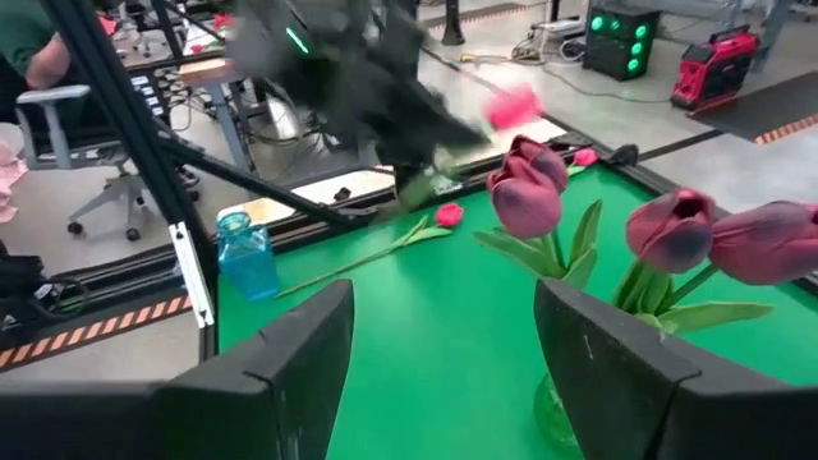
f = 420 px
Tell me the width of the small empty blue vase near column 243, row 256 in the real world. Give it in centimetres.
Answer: 7.1
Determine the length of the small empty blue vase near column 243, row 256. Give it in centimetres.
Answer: 13.6
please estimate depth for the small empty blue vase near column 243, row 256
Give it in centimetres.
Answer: 56.5
